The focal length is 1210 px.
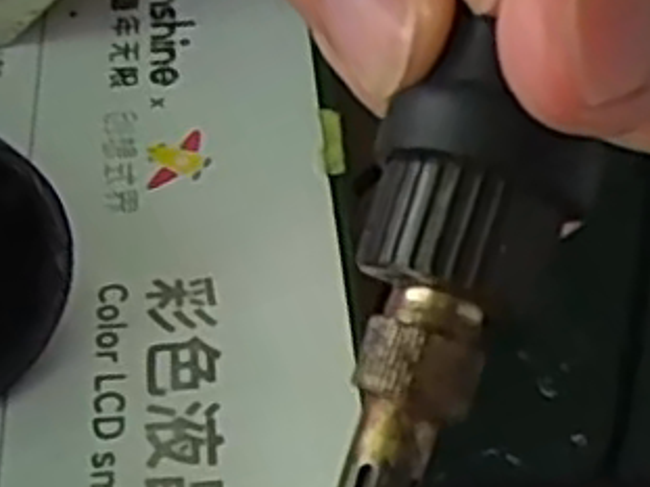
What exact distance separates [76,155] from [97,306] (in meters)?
0.046

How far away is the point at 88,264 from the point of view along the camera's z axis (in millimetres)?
249

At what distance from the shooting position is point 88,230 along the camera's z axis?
0.257m

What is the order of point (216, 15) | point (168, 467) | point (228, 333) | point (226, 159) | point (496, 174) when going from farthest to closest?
1. point (216, 15)
2. point (226, 159)
3. point (228, 333)
4. point (168, 467)
5. point (496, 174)

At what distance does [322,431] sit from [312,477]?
1.1 cm

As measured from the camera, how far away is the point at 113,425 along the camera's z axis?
224 millimetres

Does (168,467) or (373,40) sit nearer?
(373,40)

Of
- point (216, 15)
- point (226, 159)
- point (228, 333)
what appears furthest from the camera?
point (216, 15)

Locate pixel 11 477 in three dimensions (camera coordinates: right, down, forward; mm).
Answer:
(-57, 43, 216)

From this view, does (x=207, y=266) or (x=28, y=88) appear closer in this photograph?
(x=207, y=266)

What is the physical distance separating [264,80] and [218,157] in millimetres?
28

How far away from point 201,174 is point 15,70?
2.32 inches

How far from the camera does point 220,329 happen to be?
24.1 centimetres

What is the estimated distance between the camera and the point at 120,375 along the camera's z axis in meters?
0.232

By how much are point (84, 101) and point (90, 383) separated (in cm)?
8.4

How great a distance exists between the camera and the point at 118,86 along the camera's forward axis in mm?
291

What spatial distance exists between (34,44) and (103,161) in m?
0.045

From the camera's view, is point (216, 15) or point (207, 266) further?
point (216, 15)

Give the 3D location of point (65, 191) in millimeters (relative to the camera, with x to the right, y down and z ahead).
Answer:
(-58, -12, 267)

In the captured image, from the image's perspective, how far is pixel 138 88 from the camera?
29.1 centimetres

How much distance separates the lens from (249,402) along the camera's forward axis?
0.229 meters

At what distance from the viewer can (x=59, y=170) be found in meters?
0.270

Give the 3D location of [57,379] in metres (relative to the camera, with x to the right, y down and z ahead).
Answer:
(-0.052, 0.026, 0.230)
